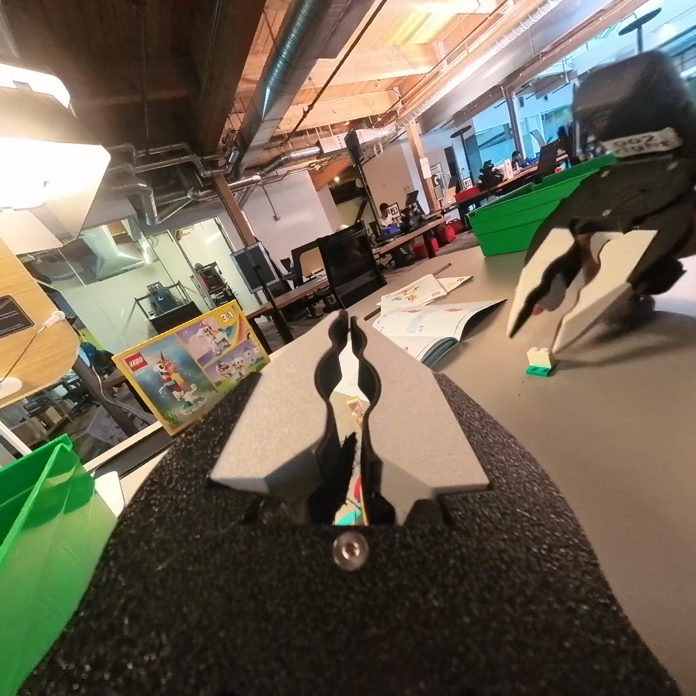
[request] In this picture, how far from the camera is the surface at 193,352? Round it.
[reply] 0.46 m
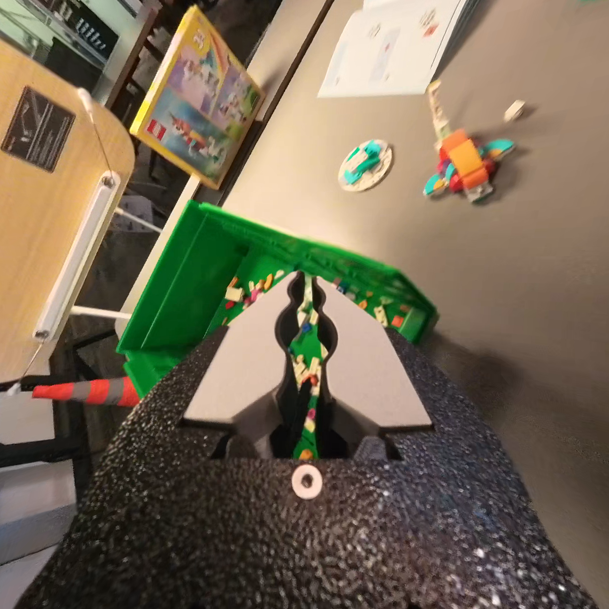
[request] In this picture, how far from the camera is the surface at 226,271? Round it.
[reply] 0.37 m
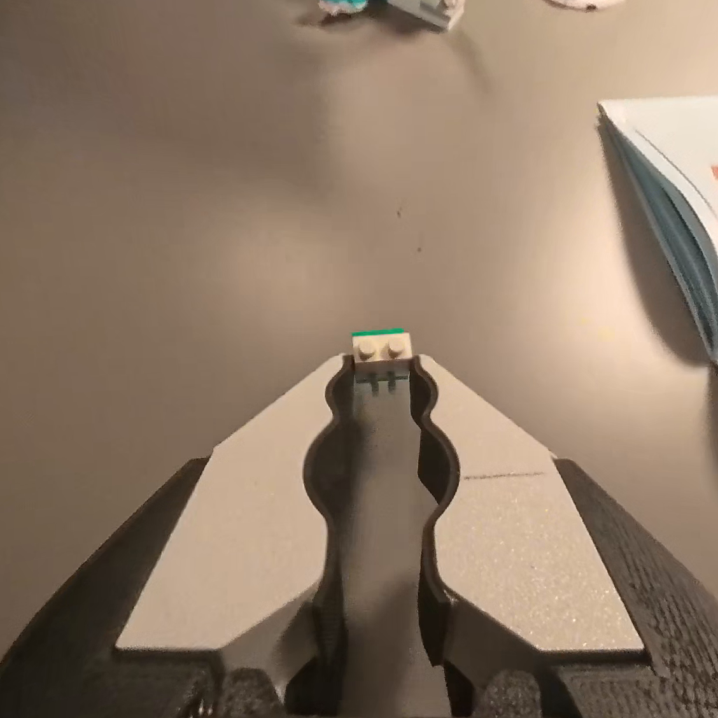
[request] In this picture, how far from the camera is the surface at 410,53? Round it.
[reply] 0.24 m
